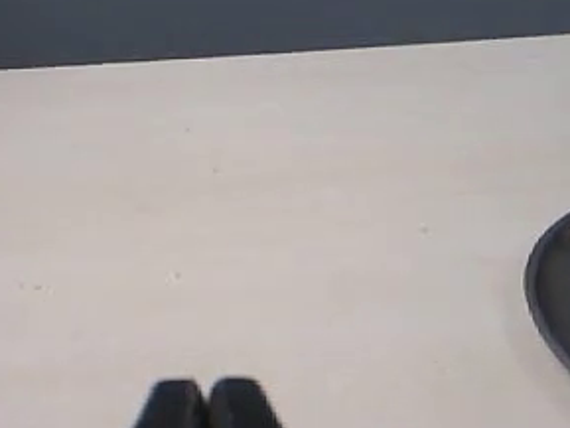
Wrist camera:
Which has the lower depth value, point 107,253 or point 275,62?
1. point 107,253 2. point 275,62
Answer: 1.
Which has the lower depth value, point 219,107 or point 221,328?
1. point 221,328 2. point 219,107
Answer: 1.
Which has the lower depth value, point 267,30 or point 318,91?
1. point 318,91 2. point 267,30
Answer: 1.
Say the depth of point 336,127.
1. 24 inches 2. 14 inches
Answer: 1.
